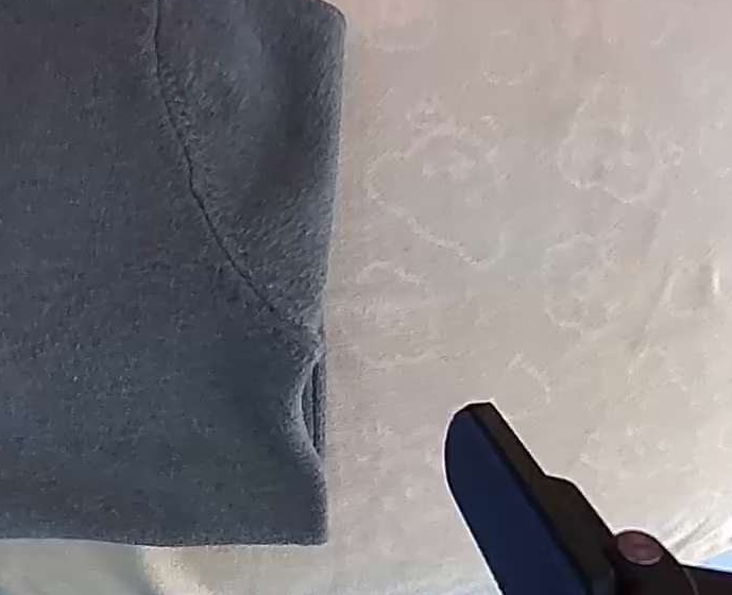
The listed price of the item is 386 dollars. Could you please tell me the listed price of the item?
The listed price is 386 dollars.
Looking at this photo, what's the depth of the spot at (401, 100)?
13.0 inches
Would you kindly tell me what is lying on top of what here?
The folded garment is lying on the pale patterned cloth.
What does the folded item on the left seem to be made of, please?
Soft, fuzzy fabric
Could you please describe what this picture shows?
A folded dark grey garment lies on a pale cloth with a faint raised pattern, with part of a dark gripper reaching in from the lower right.
